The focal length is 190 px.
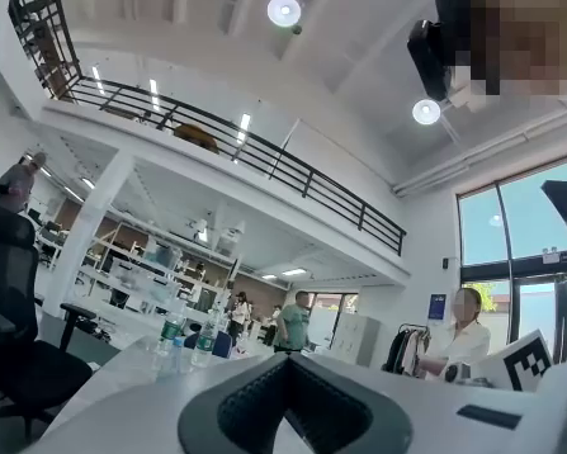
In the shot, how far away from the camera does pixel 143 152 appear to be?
7.318 feet

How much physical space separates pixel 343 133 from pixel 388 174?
4.805 feet

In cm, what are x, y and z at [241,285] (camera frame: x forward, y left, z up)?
(569.4, 131.9, -181.9)

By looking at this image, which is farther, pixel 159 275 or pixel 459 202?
pixel 459 202

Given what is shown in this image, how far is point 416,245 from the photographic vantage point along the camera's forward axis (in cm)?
354.8

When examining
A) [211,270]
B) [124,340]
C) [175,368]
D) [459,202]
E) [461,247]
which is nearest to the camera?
[175,368]

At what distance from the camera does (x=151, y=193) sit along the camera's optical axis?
11.945 ft

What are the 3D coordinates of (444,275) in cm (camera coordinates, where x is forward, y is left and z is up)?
(270.3, -284.7, -75.5)

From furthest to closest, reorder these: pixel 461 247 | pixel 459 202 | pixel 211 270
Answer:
pixel 211 270, pixel 459 202, pixel 461 247

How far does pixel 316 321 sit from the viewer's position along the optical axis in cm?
543.9

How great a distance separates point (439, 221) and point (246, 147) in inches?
156.39

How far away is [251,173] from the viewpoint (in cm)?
261.4

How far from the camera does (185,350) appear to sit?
0.876 metres

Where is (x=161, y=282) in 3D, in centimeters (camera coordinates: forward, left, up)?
(201.6, 147.4, -62.1)

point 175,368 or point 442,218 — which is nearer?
point 175,368

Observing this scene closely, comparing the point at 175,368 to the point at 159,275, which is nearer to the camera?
the point at 175,368

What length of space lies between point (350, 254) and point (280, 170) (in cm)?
176.6

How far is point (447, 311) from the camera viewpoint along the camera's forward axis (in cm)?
234.3

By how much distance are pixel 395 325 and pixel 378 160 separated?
3682 millimetres

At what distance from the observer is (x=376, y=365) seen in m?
2.925

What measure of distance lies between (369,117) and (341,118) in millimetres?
693

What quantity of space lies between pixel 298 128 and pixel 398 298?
399.9 centimetres

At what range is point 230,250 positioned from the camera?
2.446m
